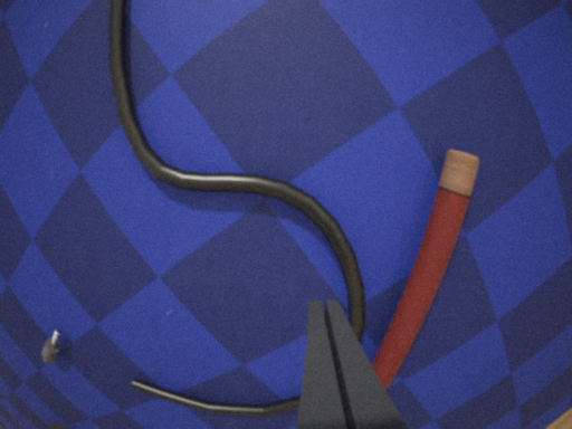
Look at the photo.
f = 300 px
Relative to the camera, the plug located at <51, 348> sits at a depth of 119 mm.
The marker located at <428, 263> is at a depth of 89 mm.
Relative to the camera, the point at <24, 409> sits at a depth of 169 mm.
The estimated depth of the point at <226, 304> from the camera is 108 mm.
